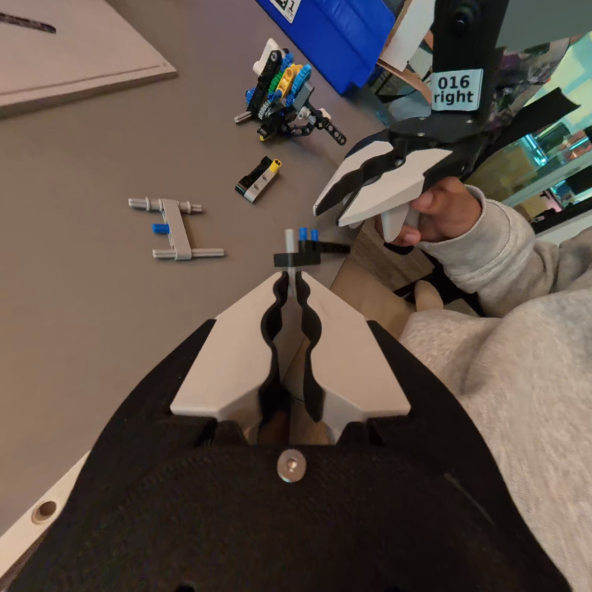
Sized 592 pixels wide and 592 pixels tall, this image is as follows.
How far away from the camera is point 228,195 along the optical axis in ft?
0.60

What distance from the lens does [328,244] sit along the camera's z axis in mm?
200

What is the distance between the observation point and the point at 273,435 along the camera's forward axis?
13.5 cm

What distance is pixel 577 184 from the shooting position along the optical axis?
119.79 inches

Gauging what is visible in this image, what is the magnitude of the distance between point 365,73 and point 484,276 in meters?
0.33

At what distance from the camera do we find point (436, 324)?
0.707 feet

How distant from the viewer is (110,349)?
0.11 meters

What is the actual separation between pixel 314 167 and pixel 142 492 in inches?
11.15

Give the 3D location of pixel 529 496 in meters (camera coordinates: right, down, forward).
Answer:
(0.114, 0.098, 0.122)

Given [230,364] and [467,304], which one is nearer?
[230,364]

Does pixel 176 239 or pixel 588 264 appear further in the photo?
pixel 588 264

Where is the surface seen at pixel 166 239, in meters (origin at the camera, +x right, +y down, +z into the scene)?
(-0.074, -0.033, 0.143)

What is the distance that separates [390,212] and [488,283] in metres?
0.22

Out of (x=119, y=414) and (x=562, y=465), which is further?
(x=562, y=465)

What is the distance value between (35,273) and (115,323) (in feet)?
0.12

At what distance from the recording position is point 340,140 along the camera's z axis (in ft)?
0.80

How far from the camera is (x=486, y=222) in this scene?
261mm

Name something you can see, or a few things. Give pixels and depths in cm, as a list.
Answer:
- yellow bush [276, 166]: 20.4 cm
- blue pin [160, 229]: 13.7 cm
- thin grey axle [289, 243]: 14.6 cm
- booklet [64, 57]: 14.8 cm
- geared assembly [281, 92]: 20.8 cm
- blue bin [336, 41]: 34.7 cm
